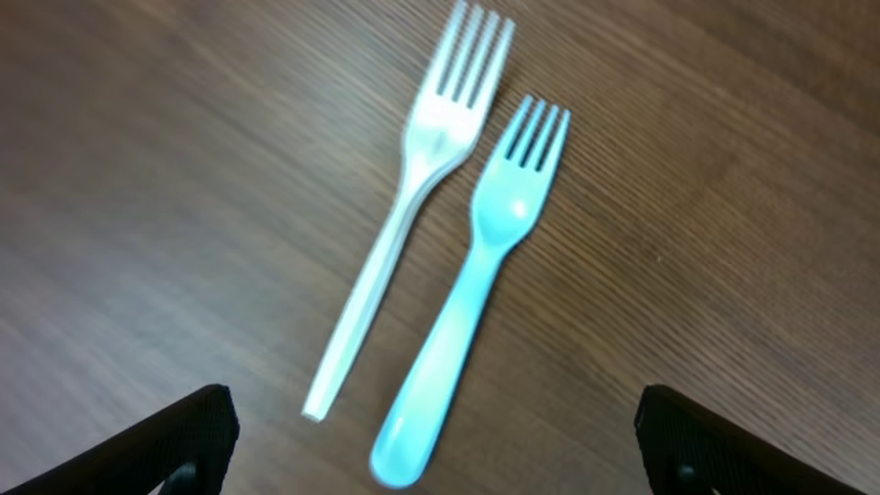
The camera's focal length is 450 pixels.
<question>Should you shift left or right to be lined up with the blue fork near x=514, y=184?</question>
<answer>Right</answer>
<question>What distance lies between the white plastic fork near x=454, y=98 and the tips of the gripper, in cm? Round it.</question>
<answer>12 centimetres</answer>
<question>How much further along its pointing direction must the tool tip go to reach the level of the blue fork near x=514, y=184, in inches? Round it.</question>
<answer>4 inches</answer>
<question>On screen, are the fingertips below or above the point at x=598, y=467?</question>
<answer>Above</answer>
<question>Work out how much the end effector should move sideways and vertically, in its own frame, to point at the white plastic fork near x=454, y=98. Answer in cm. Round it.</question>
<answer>Right 1 centimetre and up 5 centimetres</answer>
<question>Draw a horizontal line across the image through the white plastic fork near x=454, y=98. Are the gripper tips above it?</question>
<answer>No</answer>
